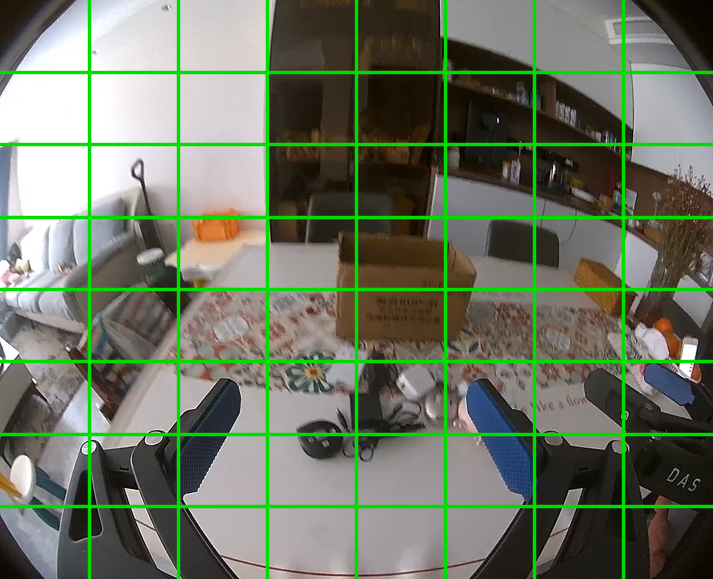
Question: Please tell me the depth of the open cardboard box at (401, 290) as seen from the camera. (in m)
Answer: 0.434 metres

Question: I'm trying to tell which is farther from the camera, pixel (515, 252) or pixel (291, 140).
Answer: pixel (291, 140)

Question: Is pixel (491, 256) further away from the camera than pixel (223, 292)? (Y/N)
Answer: Y

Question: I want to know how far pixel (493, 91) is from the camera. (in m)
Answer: 1.036 metres

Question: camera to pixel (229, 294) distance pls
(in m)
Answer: 0.610 metres

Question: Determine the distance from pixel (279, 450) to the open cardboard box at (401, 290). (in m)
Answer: 0.300 metres

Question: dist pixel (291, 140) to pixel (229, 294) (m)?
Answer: 1.003 metres

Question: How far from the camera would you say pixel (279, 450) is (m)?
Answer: 0.308 metres

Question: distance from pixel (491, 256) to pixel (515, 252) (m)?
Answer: 0.116 metres

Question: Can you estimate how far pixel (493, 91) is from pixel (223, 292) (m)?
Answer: 1.650 metres

